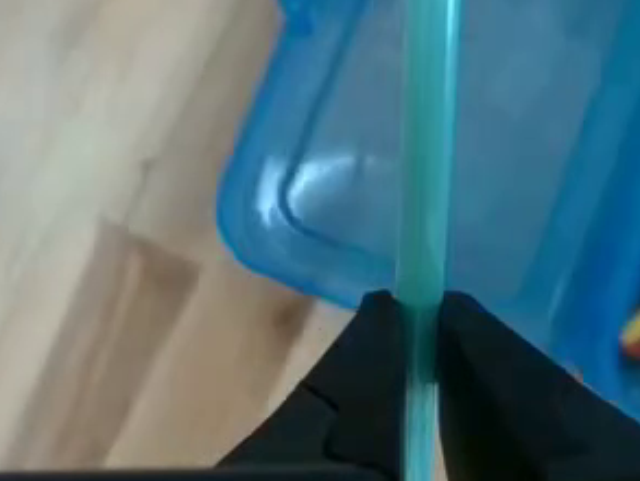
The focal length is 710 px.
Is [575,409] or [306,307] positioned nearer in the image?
[575,409]

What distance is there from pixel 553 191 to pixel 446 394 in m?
0.21

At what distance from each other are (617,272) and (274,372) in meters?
0.14

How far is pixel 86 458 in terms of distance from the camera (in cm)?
26.2

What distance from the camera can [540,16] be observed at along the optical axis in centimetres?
28.2

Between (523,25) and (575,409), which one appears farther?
(523,25)

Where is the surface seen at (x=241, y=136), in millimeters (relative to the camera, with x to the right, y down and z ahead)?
(-29, -39, 265)

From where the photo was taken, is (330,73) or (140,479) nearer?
(140,479)

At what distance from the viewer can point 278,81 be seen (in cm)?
26.7

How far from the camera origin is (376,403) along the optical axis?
0.07 meters

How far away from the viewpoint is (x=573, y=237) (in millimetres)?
275

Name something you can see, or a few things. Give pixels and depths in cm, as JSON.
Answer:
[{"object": "teal pencil", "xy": [431, 66], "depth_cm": 9.0}]

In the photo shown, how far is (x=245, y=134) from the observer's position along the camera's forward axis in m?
0.27

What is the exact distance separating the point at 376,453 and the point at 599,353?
0.22 metres

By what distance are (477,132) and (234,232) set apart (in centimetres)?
10.3

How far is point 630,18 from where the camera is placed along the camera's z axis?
0.930 feet

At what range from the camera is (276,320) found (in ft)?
0.89

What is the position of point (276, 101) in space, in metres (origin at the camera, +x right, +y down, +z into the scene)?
(-0.016, -0.053, 0.267)
